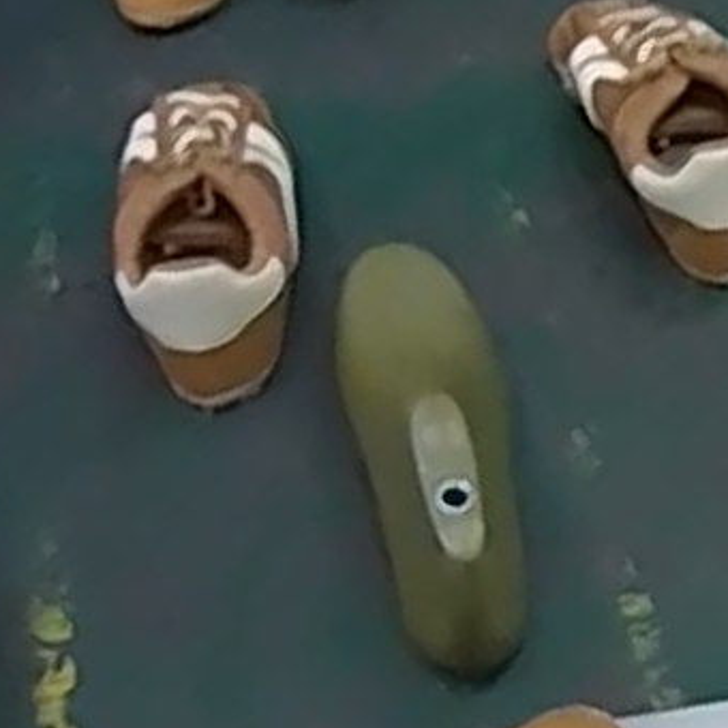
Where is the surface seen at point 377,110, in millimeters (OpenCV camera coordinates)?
(8, -147, 949)

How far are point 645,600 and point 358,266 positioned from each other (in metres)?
0.23

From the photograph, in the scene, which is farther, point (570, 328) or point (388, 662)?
point (570, 328)

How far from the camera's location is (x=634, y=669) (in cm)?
67.9

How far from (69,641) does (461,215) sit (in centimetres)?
32.6

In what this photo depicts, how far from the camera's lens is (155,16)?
3.287 feet

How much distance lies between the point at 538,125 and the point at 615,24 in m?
0.07

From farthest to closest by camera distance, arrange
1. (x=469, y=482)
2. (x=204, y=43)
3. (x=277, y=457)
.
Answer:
(x=204, y=43), (x=277, y=457), (x=469, y=482)

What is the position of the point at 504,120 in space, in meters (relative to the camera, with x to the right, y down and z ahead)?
(0.081, -0.138, 0.927)

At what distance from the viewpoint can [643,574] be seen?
71.6cm

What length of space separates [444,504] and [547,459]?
0.401 ft

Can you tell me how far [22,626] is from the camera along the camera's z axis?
2.356ft

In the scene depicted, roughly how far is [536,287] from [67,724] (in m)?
0.34

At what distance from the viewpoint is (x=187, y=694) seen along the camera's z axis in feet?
2.25

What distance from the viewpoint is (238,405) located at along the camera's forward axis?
0.80 meters

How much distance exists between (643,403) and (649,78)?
0.595ft

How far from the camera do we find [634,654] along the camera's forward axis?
0.69 meters

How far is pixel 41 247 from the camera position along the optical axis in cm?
88.2

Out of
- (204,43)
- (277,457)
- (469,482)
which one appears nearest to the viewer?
(469,482)

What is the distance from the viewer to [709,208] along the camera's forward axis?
0.80 metres

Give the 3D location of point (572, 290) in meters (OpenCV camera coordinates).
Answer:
(0.110, -0.039, 0.847)

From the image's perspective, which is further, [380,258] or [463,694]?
[380,258]

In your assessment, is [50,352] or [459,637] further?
[50,352]
